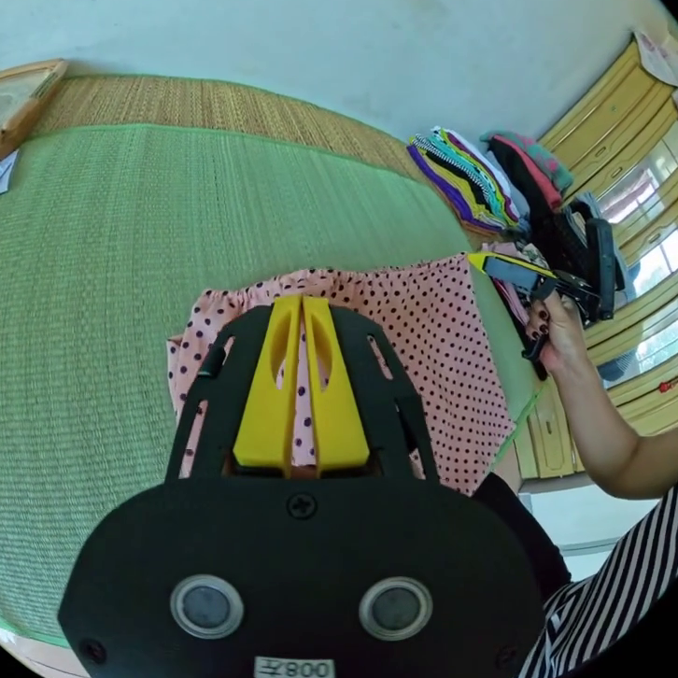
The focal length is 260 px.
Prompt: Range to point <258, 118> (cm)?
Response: approx. 50.8 centimetres

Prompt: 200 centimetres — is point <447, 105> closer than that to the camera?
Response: yes

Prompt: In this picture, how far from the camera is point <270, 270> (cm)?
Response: approx. 38.7 centimetres

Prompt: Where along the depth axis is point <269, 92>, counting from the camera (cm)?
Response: approx. 58.2 centimetres

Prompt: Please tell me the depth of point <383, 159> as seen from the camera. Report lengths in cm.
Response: approx. 78.0 centimetres

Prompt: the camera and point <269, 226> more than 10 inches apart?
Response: yes

